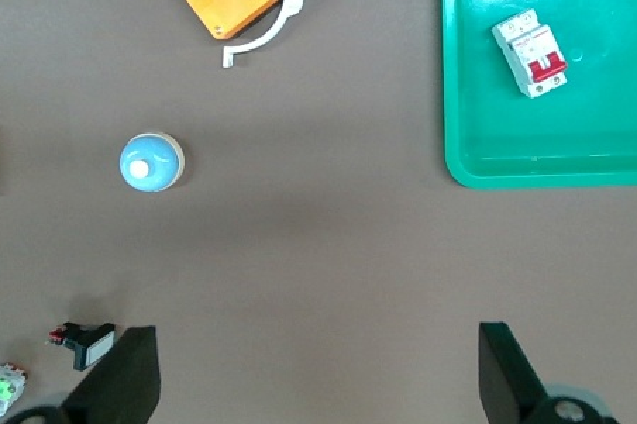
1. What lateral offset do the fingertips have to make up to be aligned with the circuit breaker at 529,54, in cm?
Just about 17.0 centimetres right.
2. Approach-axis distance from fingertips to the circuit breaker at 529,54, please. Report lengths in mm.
Approx. 335 millimetres.
